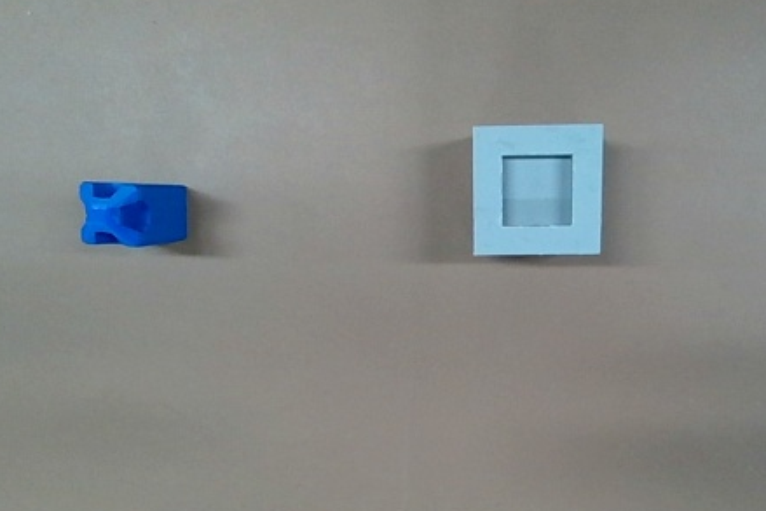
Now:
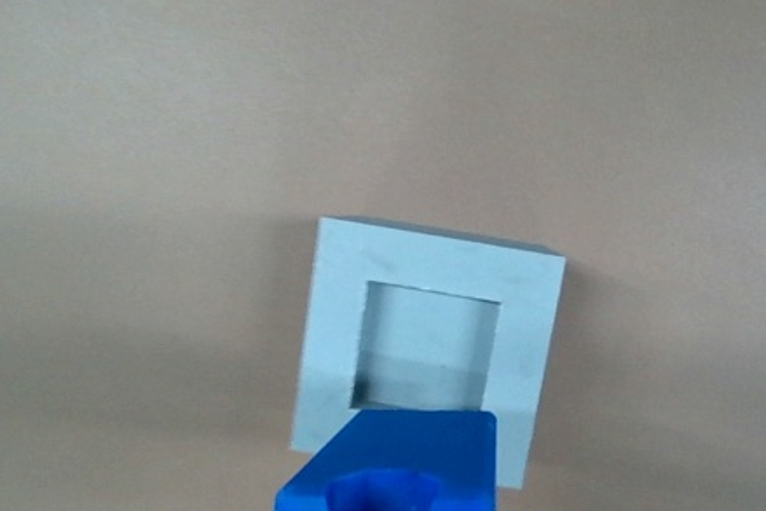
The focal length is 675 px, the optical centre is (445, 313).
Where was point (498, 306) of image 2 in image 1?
[571, 157]
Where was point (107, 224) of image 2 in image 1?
[327, 168]
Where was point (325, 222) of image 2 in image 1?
[475, 128]
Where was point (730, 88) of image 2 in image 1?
[679, 20]
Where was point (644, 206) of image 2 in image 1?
[641, 99]
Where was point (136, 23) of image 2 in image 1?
[328, 48]
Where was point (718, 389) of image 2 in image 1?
[704, 202]
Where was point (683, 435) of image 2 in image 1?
[688, 233]
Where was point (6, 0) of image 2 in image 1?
[251, 49]
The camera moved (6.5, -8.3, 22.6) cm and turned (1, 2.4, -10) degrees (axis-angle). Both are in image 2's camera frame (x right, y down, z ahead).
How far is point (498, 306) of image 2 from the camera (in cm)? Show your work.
In image 1: (571, 157)
Lens distortion: small
With the camera's turn undone = (571, 157) rotated by (-1, -2.4, 10) degrees = (565, 192)
Shift in y = 192 − 306 = -114 px
Pixels from centre = 192 − 313 = -121 px
Depth = (focal length × move down − pixels from centre × move ahead) ÷ shift = (675 × (-8.3) − (-121) × 22.6) ÷ (-114) = (-5602.5 − (-2734.6)) ÷ (-114) = -2867.9 ÷ (-114) = 25.2 cm
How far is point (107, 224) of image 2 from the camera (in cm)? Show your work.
In image 1: (327, 168)
Lens distortion: small
With the camera's turn undone = (327, 168) rotated by (-1, -2.4, 10) degrees = (324, 158)
Shift in x = 324 − 107 = 217 px
Pixels from centre = 324 − 445 = -121 px
Depth = (focal length × move right − pixels from centre × move ahead) ÷ shift = (675 × 6.5 − (-121) × 22.6) ÷ 217 = (4387.5 − (-2734.6)) ÷ 217 = 7122.1 ÷ 217 = 32.8 cm
